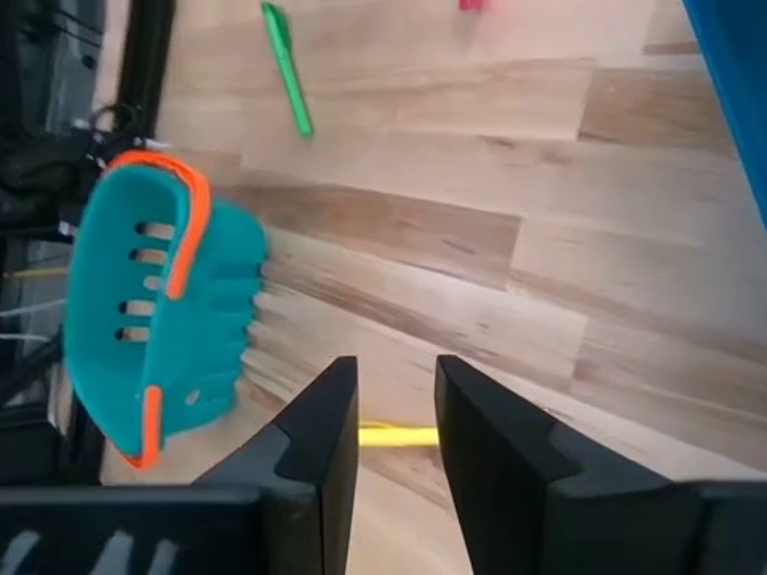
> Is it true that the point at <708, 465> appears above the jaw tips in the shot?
No.
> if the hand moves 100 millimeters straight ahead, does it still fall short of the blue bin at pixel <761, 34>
Yes.
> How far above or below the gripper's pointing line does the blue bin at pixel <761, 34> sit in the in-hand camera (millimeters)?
Should be 81 millimeters up.
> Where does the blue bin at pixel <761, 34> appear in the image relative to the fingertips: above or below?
In the image, the blue bin at pixel <761, 34> is above the fingertips.
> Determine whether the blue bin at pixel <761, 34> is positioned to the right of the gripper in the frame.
Yes.
